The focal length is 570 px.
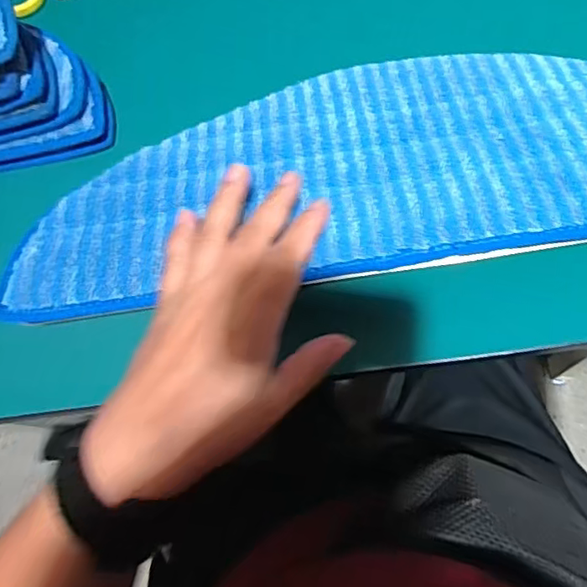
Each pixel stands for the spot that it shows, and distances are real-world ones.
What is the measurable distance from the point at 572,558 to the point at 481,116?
0.28 metres

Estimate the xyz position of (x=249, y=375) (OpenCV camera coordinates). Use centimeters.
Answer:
(-1.8, 3.4, 28.5)

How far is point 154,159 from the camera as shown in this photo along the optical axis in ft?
1.31

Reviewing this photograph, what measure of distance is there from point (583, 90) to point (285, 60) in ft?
1.28

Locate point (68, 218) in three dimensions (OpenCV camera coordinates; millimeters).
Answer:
(-142, -54, 389)

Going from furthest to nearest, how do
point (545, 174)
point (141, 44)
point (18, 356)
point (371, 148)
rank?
point (18, 356) → point (141, 44) → point (371, 148) → point (545, 174)

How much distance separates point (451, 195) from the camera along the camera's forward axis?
33.5 centimetres

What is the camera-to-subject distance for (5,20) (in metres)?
0.37

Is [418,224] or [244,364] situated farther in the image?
[418,224]

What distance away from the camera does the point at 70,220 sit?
38.8 centimetres

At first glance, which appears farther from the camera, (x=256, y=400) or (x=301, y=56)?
(x=301, y=56)

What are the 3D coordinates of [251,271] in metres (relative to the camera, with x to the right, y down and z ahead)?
(-0.019, -0.014, 0.291)

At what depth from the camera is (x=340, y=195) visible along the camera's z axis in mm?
351

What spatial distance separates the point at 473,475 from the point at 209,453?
0.690 feet

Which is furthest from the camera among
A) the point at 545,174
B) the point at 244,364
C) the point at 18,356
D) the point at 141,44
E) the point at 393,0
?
the point at 18,356

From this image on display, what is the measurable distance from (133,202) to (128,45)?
0.25 meters

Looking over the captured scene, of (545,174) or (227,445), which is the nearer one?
(227,445)

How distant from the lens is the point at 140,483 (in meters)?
0.28

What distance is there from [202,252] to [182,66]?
1.200 feet

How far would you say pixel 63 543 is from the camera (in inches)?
11.19

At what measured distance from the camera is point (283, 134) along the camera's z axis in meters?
0.38

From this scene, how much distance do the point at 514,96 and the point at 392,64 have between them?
0.311ft

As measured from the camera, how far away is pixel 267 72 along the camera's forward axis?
647mm
